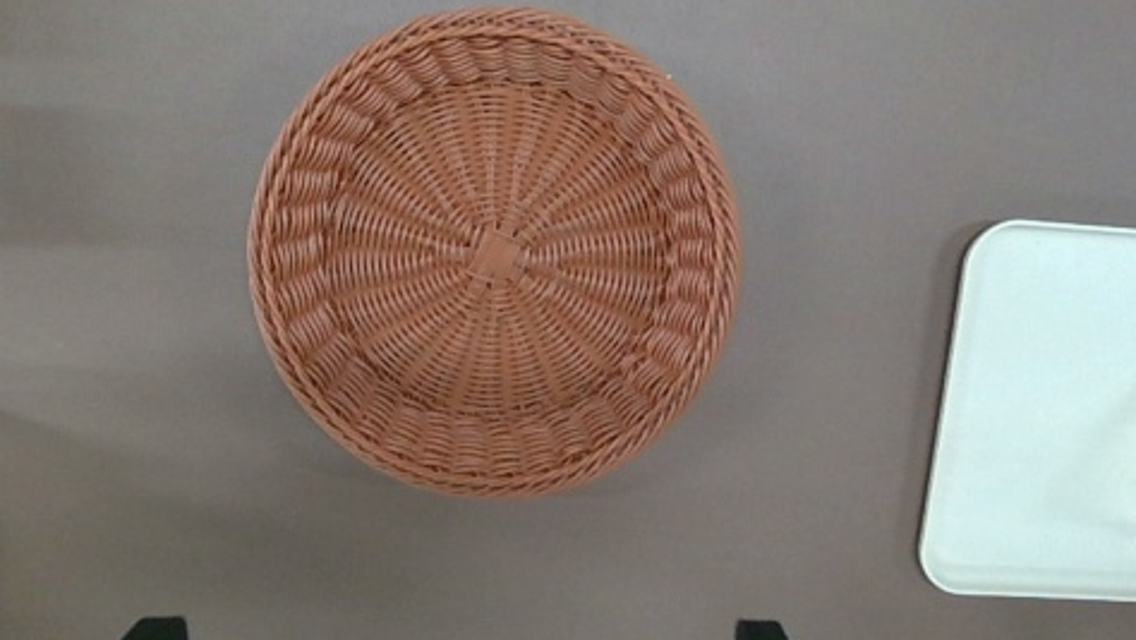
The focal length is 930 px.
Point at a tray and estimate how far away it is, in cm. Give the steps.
Location: (1077, 317)
Opposite edges: (1108, 598), (1125, 231)
Apparent size = √((1125 - 1108)² + (598 - 231)²) = 367 px
Physical size ≈ 26.6 cm
Distance = focal length · physical size / apparent size = 930 · 26.6 / 367 = 67.4 cm
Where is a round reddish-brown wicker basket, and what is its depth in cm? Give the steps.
Location: (497, 221)
Opposite edges: (250, 251), (739, 251)
Apparent size = 739 - 250 = 489 px
Physical size ≈ 29.0 cm
Distance = focal length · physical size / apparent size = 930 · 29.0 / 489 = 55.2 cm
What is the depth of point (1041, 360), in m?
0.64
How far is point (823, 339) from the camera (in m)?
0.63
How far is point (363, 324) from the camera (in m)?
0.60
